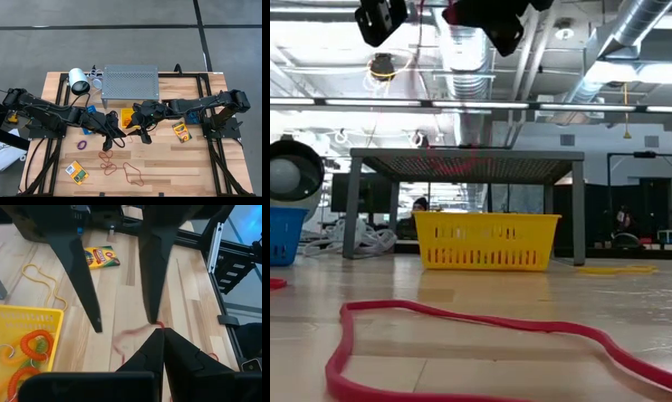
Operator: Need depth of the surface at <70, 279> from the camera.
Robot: About 3.7 inches
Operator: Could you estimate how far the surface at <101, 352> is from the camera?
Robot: About 13.0 inches
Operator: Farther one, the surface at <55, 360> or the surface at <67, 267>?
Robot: The surface at <55, 360>
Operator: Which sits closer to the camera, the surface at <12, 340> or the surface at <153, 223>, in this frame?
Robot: The surface at <153, 223>
